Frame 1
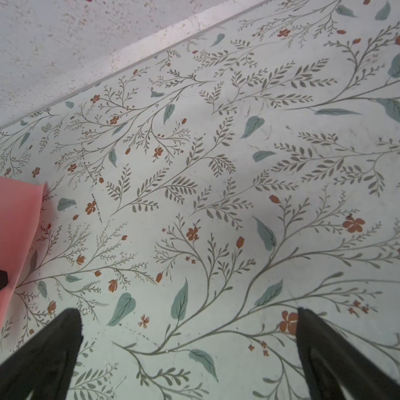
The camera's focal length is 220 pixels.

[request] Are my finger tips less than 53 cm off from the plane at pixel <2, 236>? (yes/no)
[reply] yes
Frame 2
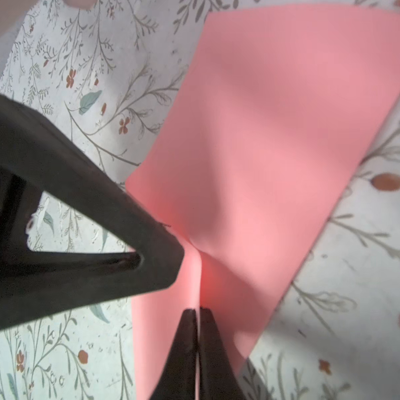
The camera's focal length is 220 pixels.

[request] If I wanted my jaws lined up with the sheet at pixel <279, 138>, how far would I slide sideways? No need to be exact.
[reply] right: 3 cm
